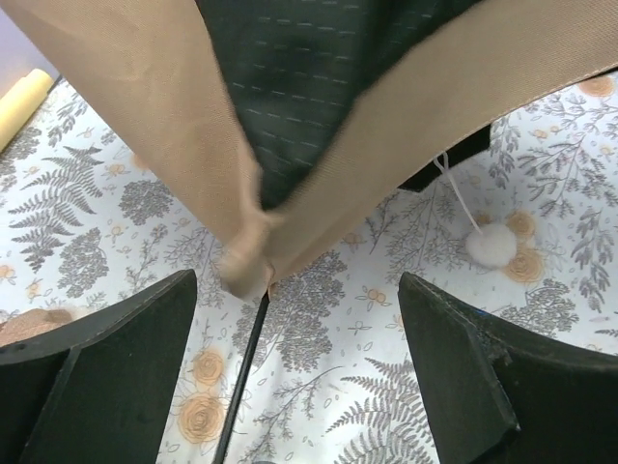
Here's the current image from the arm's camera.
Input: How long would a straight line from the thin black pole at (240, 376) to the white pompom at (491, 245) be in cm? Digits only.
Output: 27
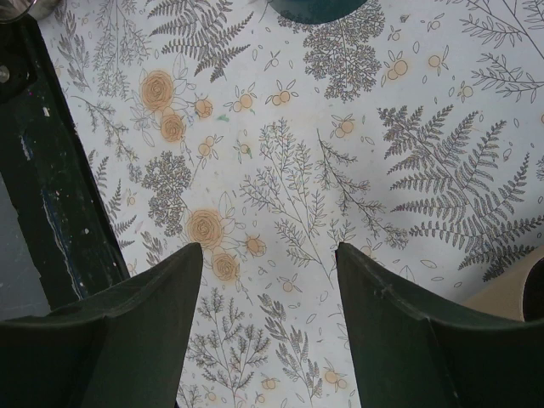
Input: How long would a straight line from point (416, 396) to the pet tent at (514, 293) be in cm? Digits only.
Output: 16
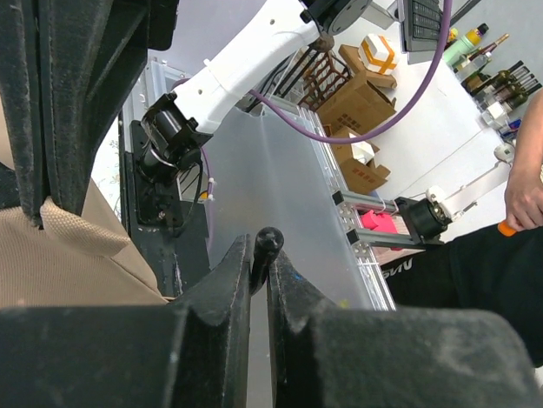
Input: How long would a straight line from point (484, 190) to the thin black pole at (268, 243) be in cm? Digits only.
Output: 96
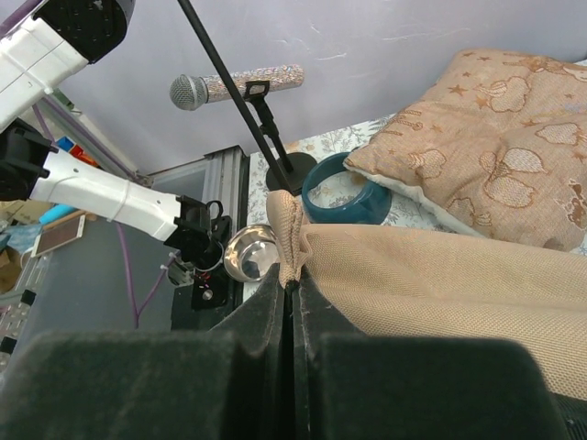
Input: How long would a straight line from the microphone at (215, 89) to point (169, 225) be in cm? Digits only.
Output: 22
